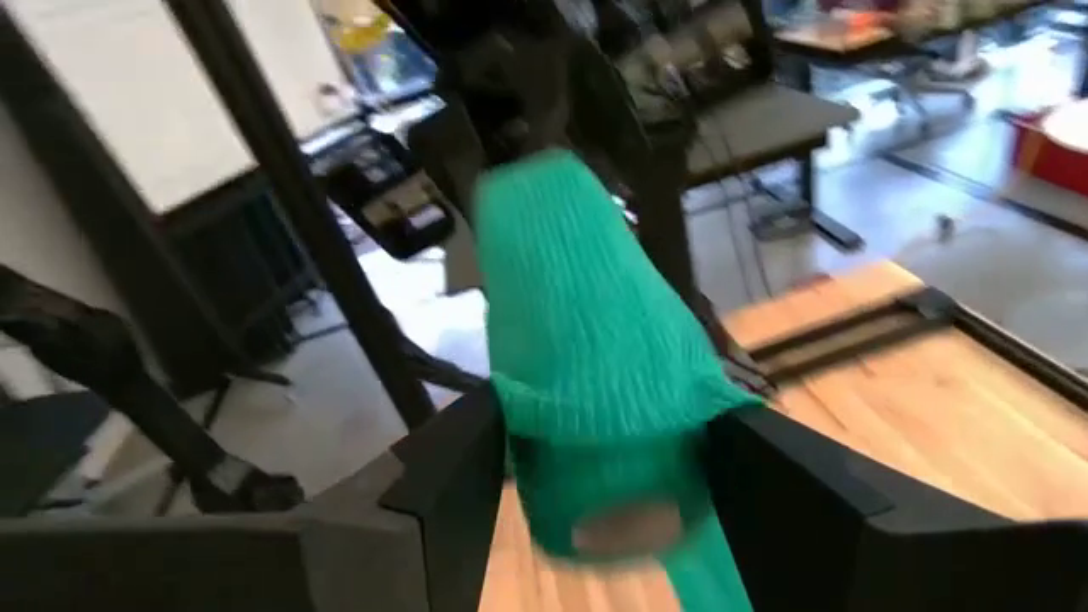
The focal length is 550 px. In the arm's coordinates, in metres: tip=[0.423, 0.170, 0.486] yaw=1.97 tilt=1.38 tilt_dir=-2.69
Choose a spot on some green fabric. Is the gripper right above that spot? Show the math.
Green fabric: at (614, 388)
Going straight down, the gripper lands at: (606, 399)
Gap right in the image ≈ 0.003 m
Gap up in the image ≈ -0.010 m (as if seen from straight overhead; perspective puts the point's pixel above the landing spot)
Image right, in the arm's axes = (cos(yaw), sin(yaw)) = (cos(1.97), sin(1.97)) = (-0.389, 0.921)
Image up, in the arm's axes = (-sin(yaw), cos(yaw)) = (-0.921, -0.389)
Move = gap right × image right + gap up × image up = 0.003 × (-0.389, 0.921) + (-0.010) × (-0.921, -0.389) = (0.008, 0.007) m
Goal = tip + move = (0.423, 0.170) + (0.008, 0.007) = (0.431, 0.177) m
Distance to move = √(0.008² + 0.007²) = 0.011 m
Lined up (within 0.02 m)? 0.011 < 0.02, so yes
